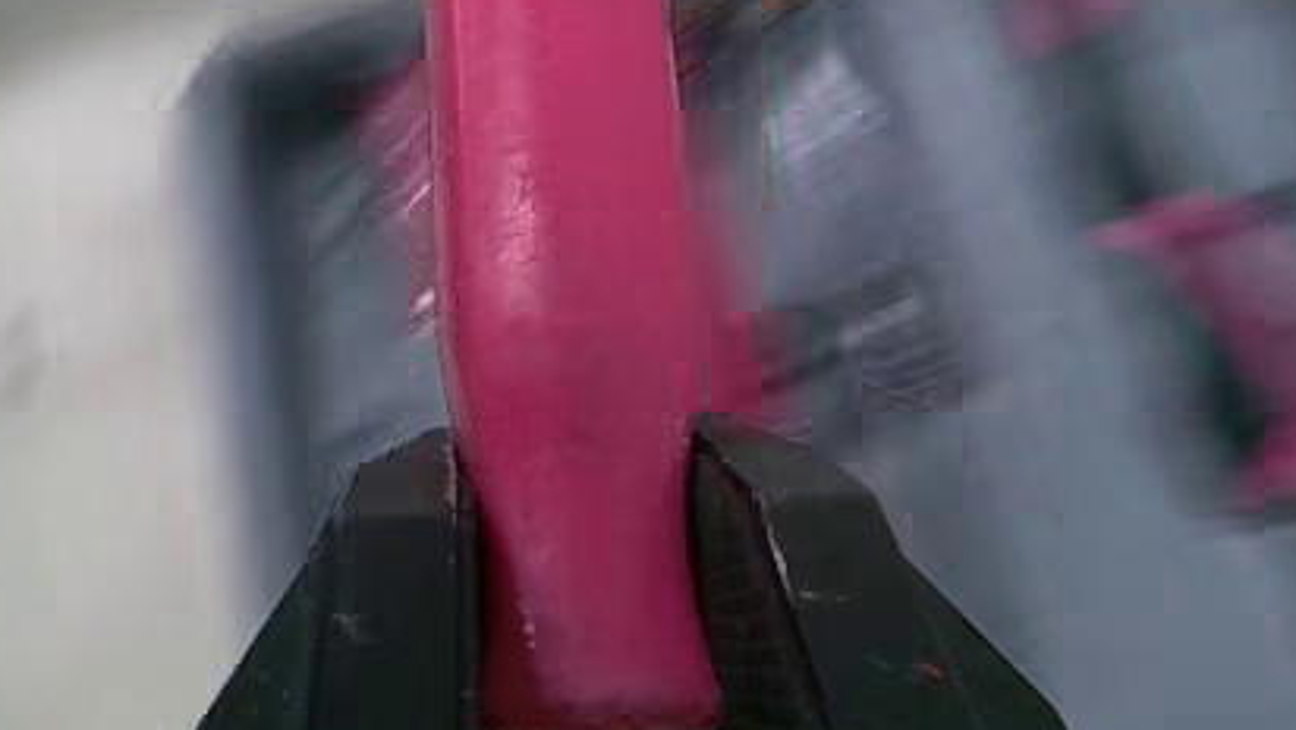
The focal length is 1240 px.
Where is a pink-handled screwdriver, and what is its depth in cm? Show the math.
Pixel: (539, 146)
Edge pixels: (456, 432), (692, 417)
Size in the image = √((692 - 456)² + (432 - 417)²) = 236 px
Actual size ≈ 1.8 cm
Depth = focal length × actual size / size in the image = 1240 × 1.8 / 236 = 9.5 cm
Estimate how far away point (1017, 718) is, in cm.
6.4
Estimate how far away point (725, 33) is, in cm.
20.3
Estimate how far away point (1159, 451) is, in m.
0.171
